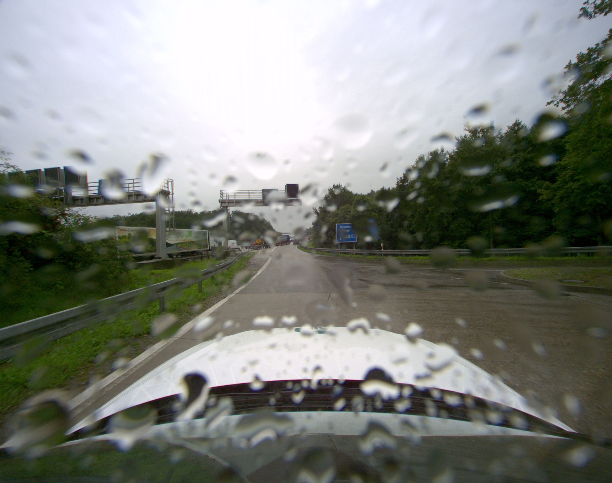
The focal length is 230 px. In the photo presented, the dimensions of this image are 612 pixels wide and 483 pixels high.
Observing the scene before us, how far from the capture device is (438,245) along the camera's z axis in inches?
1388

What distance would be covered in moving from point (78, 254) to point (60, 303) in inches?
80.8

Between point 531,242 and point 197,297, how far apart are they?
31.2 m

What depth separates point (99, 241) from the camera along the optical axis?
6.31m

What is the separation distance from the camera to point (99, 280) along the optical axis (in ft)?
19.8

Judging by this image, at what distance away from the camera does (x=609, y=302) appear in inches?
205

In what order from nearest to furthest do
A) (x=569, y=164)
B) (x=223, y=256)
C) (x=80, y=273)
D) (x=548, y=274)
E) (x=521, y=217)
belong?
(x=80, y=273)
(x=548, y=274)
(x=569, y=164)
(x=223, y=256)
(x=521, y=217)

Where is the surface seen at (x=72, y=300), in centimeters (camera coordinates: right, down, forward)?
(-566, 143, 544)

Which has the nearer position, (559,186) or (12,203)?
(12,203)

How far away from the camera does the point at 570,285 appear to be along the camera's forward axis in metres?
6.45

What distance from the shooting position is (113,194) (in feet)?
59.7

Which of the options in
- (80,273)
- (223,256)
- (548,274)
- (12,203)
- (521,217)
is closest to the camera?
(12,203)

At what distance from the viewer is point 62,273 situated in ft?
19.2

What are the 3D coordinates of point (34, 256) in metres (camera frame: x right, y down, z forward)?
(-7.06, 0.41, 5.87)

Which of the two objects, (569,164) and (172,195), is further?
(172,195)

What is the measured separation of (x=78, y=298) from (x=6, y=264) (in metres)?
1.67

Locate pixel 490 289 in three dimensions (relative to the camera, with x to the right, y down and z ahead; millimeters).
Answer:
(5322, 1454, 6779)

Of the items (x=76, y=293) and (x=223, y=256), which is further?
(x=223, y=256)

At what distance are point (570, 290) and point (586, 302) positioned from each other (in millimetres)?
1602

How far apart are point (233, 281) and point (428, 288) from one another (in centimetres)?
704

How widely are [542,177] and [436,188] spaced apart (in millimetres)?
10499

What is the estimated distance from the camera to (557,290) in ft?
21.7

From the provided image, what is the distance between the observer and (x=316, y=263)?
16201 millimetres
